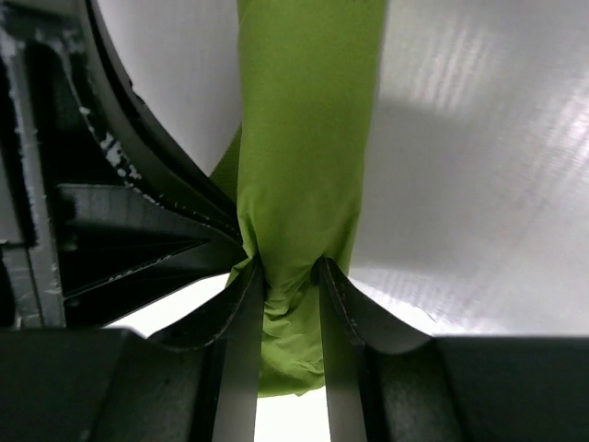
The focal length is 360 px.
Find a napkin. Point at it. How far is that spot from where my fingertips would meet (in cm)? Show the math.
Where the fingertips would meet: pixel (292, 268), depth ≈ 14.9 cm
Napkin: pixel (304, 138), depth ≈ 11.9 cm
Ahead = object depth - fingertip depth = 11.9 - 14.9 = -3.0 cm
Right of the fingertips ≈ 0.4 cm
Down from the fingertips ≈ -4.6 cm
Distance = √(ahead² + right² + down²) = √((-3.0)² + 0.4² + (-4.6)²) = 5.5 cm
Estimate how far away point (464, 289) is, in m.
0.130
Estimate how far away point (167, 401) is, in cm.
4.6
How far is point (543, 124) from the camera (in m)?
0.100
